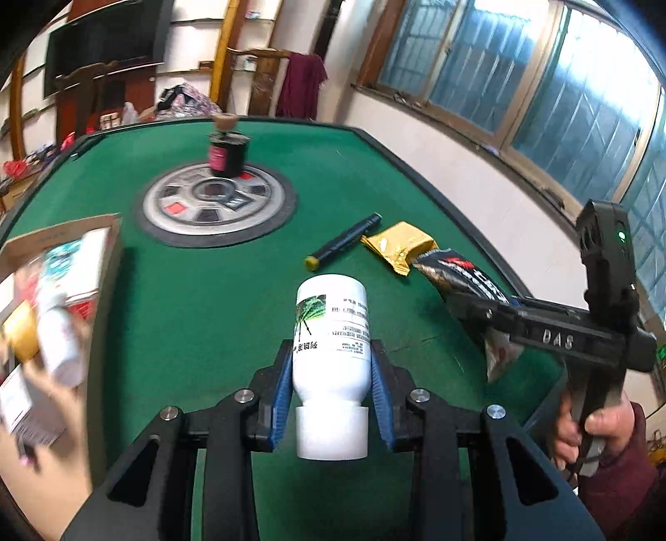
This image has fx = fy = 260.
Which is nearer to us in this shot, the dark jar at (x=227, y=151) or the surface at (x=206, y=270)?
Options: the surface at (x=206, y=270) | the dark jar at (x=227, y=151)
the surface at (x=206, y=270)
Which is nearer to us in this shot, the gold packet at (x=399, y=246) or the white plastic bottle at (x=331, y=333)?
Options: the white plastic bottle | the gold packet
the white plastic bottle
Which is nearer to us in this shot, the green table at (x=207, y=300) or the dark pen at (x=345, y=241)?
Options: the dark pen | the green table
the green table
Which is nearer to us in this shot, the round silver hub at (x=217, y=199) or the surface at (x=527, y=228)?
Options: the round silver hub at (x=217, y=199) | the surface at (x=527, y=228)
the round silver hub at (x=217, y=199)
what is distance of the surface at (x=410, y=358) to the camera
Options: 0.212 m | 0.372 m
0.212 m
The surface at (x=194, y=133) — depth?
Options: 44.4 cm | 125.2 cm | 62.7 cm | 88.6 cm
44.4 cm
